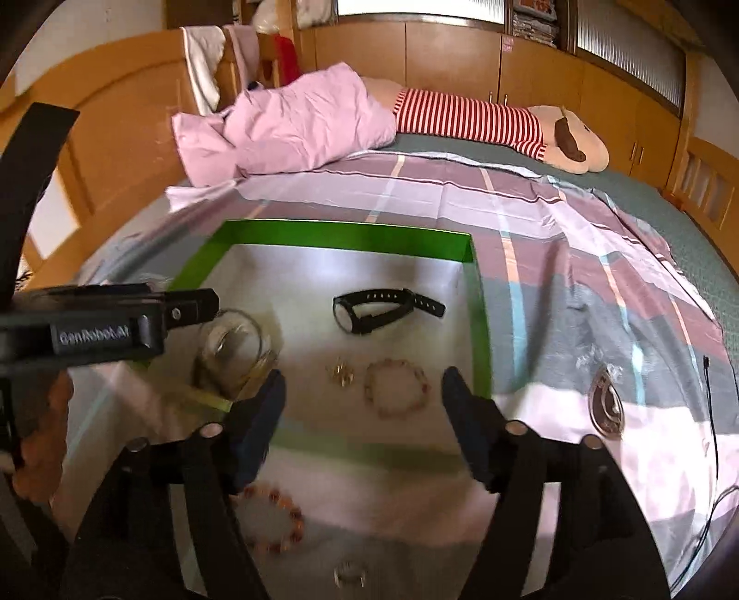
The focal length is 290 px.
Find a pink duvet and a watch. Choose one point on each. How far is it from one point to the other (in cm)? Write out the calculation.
Pink duvet: at (301, 126), depth ≈ 54.1 cm
Watch: at (360, 326), depth ≈ 25.1 cm
Offset across the image ≈ 43.5 cm
Depth offset = 54.1 − 25.1 = 29.0 cm
Total distance = √(offset across the image² + depth offset²) = √(43.5² + 29.0²) = 52.3 cm
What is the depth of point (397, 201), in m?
0.466
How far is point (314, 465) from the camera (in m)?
0.183
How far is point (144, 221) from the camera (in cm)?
45.7
